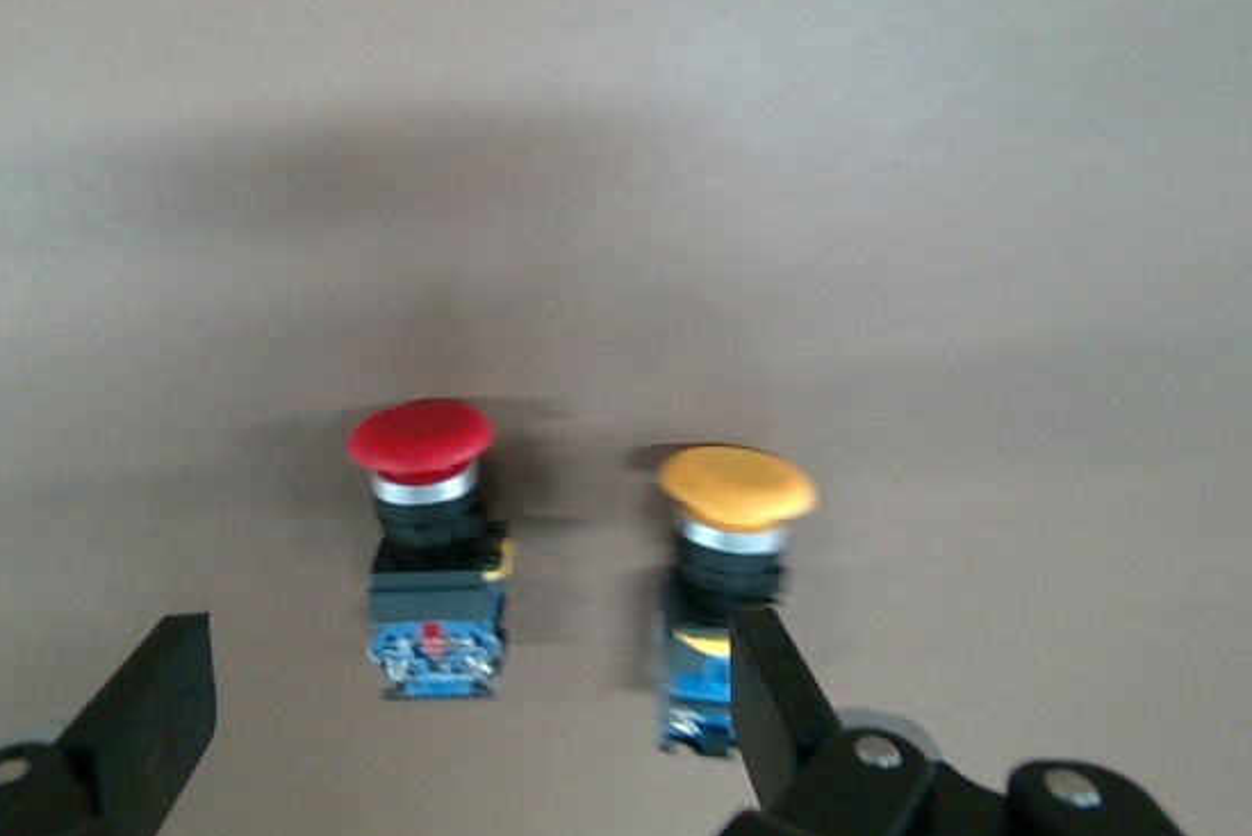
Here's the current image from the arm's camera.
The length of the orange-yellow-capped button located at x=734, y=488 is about 3.9 cm.
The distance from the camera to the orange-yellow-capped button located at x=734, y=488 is 22.8 cm.
